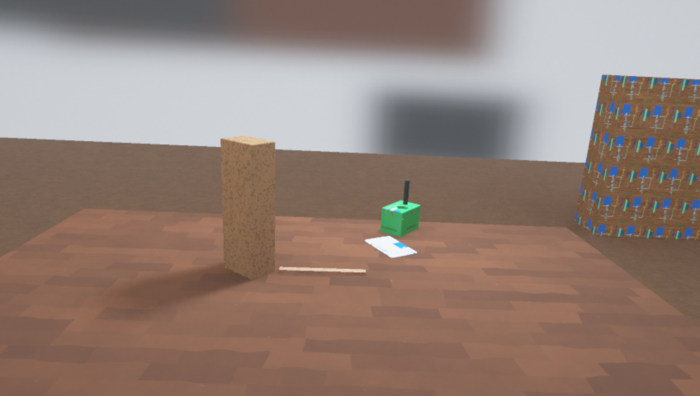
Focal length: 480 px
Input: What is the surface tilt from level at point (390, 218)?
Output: 90°
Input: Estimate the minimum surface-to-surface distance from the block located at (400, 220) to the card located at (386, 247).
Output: 0.5 inches
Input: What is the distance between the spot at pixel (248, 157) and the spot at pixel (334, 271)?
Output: 8.4 inches
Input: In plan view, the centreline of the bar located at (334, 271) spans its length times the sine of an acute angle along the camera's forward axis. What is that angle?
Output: 2°
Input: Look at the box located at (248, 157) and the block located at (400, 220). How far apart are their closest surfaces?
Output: 10.2 inches
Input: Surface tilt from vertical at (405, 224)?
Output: 0°
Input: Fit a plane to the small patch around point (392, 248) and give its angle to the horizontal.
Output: 0°
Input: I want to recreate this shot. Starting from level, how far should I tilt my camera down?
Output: 16°
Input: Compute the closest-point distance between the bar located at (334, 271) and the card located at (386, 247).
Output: 3.0 inches
